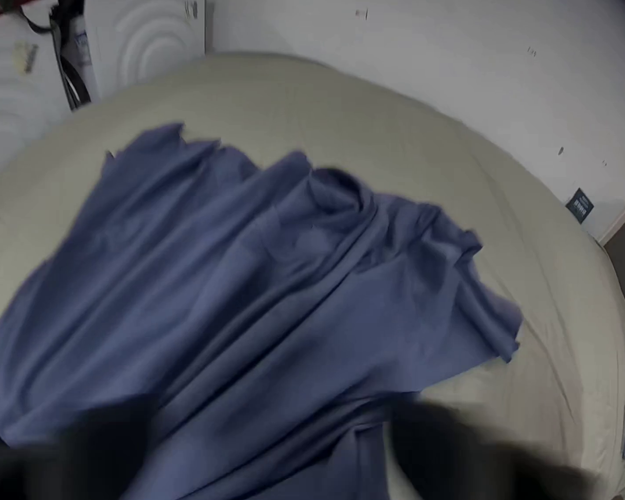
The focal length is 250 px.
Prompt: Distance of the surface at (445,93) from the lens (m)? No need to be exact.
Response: I'd say 0.79 meters.

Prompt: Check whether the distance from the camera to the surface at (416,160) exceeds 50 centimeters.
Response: No

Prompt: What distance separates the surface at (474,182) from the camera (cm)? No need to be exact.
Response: Its depth is about 32 centimeters.

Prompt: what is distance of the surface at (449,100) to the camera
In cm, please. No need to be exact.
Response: I'd estimate 64 centimeters.

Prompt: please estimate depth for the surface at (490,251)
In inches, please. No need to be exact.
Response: Its depth is about 10 inches.

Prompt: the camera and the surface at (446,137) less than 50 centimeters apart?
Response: Yes

